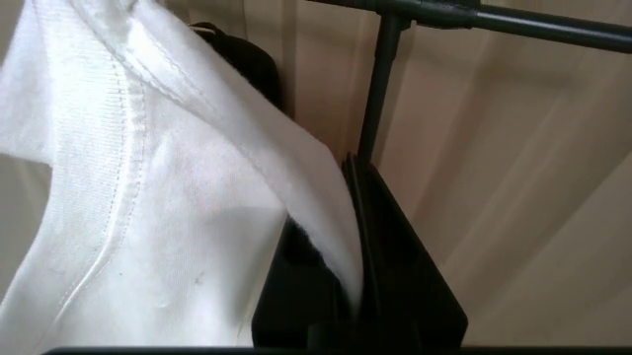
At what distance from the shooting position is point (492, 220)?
711 mm

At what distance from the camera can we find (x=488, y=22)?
10.82 inches

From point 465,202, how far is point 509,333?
511 mm

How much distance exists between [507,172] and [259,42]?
547mm

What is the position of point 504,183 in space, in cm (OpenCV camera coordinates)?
(38.5, 1.3, 63.8)

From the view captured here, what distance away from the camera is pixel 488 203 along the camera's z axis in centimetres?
68.7

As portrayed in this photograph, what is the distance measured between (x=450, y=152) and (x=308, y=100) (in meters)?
0.31

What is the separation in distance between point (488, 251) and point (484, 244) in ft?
0.10

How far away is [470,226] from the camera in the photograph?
2.448 ft

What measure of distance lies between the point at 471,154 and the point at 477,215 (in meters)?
0.17

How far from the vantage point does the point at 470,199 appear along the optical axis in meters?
0.70

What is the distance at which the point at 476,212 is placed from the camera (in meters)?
0.71

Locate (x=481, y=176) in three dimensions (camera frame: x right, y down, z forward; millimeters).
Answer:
(343, -3, 648)

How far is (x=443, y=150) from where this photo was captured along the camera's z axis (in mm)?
649

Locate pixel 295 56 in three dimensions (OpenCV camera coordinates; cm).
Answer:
(-3.4, -23.5, 61.9)

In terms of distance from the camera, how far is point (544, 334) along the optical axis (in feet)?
2.79

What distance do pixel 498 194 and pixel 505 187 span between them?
23 mm

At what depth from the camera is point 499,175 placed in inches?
24.82
